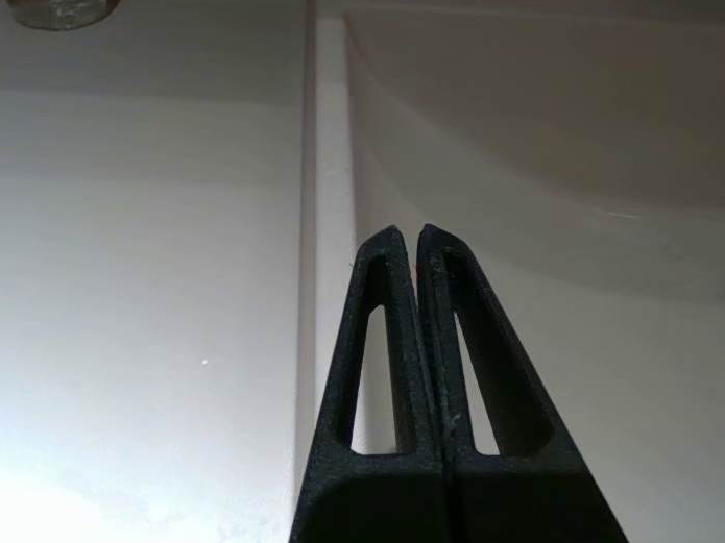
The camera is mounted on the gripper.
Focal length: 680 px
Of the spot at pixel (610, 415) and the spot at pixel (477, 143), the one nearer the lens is the spot at pixel (610, 415).
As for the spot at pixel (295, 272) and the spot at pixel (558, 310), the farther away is the spot at pixel (558, 310).
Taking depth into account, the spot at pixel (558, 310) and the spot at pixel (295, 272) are 169 millimetres apart.
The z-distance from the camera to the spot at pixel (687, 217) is 472 millimetres.
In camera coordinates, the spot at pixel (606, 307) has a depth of 415 millimetres.
